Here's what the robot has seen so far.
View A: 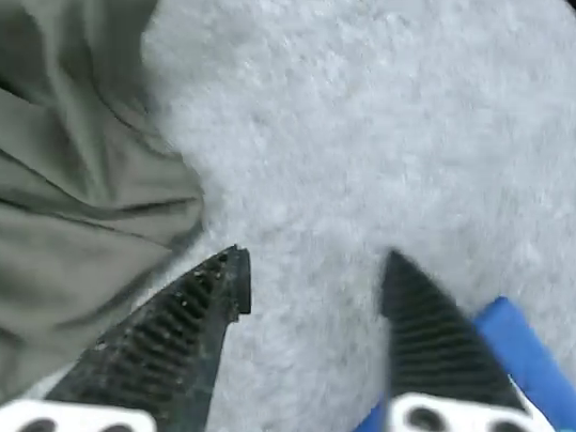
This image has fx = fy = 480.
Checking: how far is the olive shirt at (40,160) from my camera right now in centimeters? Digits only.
18.9

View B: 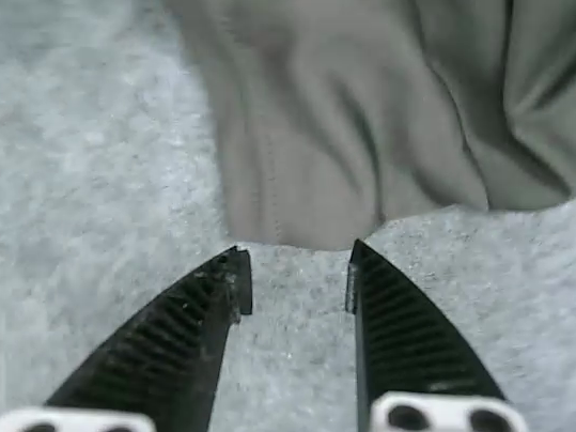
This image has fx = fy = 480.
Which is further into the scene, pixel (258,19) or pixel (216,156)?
pixel (216,156)

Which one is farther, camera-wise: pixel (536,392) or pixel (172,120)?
pixel (536,392)

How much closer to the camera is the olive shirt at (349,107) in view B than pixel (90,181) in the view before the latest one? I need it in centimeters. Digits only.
4.6

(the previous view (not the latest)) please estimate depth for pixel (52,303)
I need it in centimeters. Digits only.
19.2

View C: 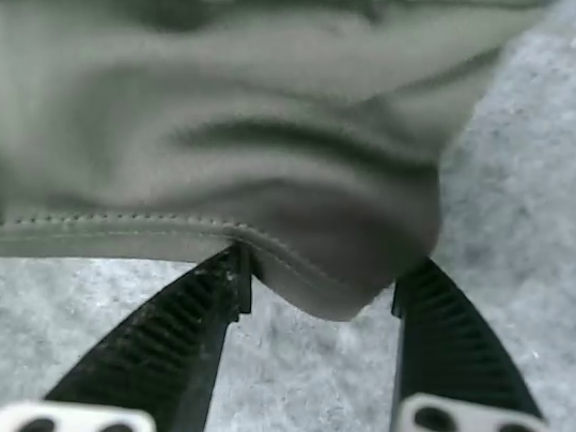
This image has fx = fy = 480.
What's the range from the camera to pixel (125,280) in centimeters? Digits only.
12.6

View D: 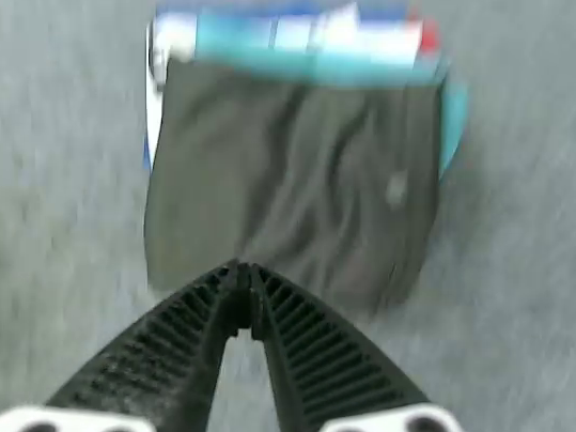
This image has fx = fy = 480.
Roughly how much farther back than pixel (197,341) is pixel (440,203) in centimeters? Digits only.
23.8

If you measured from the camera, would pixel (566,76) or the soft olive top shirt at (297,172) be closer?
soft olive top shirt at (297,172)

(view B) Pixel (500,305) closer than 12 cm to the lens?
No

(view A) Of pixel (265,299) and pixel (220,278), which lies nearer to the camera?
pixel (220,278)

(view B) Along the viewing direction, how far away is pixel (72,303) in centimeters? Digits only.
17.8

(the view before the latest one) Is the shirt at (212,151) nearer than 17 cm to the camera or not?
Yes

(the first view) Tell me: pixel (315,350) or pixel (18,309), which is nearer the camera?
pixel (18,309)

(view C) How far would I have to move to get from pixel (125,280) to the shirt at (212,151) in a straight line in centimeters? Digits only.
4.6

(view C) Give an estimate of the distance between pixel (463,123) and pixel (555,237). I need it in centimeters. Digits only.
3.8

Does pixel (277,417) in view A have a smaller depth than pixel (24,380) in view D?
Yes

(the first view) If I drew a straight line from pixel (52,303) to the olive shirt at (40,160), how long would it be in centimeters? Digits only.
5.6

